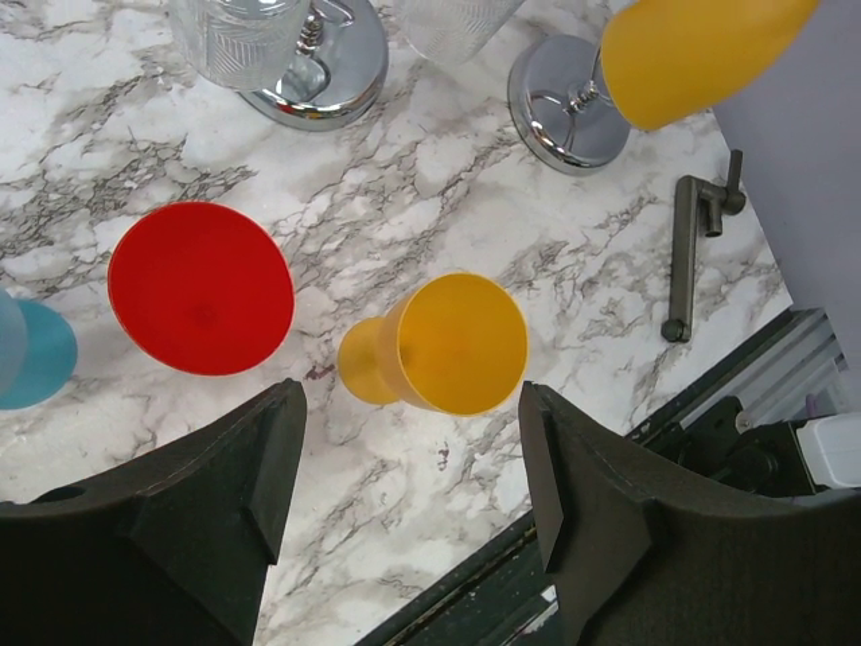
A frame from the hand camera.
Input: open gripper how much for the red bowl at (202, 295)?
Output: 8.6 cm
